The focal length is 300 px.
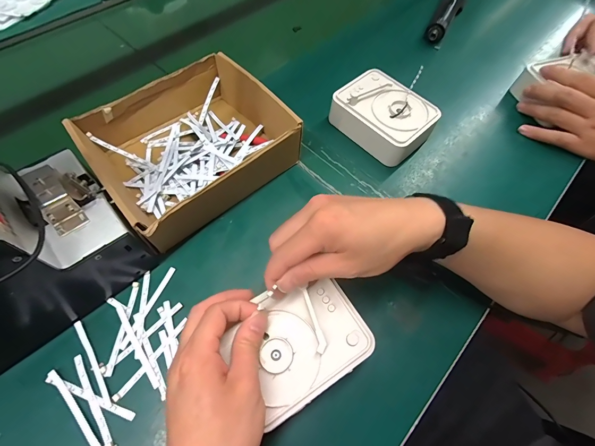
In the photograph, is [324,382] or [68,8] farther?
[68,8]

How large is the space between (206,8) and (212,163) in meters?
0.783

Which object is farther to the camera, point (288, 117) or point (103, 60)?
point (103, 60)

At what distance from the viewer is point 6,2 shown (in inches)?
22.50

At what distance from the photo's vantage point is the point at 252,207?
36.4 centimetres

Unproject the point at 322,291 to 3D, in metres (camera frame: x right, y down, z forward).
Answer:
(0.023, 0.065, 0.280)

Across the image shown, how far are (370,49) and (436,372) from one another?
0.955 meters

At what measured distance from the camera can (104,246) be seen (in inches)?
9.92

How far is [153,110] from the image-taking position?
0.407 meters

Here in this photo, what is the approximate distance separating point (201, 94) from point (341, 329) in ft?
1.190

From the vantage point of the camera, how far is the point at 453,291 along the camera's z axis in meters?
0.326

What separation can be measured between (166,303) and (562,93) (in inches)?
22.29

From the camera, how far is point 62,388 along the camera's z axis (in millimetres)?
268

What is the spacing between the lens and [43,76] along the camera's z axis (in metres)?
0.494

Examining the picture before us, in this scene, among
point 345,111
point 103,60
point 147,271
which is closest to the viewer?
point 147,271

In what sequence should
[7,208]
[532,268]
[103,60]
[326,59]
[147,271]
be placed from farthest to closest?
[326,59] > [103,60] > [147,271] > [532,268] > [7,208]

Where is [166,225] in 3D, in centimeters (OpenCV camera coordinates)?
(-14.7, 0.3, 32.9)

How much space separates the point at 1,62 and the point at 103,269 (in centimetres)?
41.1

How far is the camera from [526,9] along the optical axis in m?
0.758

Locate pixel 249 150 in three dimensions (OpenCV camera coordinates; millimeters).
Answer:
(-62, -94, 384)

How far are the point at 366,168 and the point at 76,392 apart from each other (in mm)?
395

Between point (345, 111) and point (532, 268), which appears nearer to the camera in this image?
point (532, 268)

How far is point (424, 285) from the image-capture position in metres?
0.327
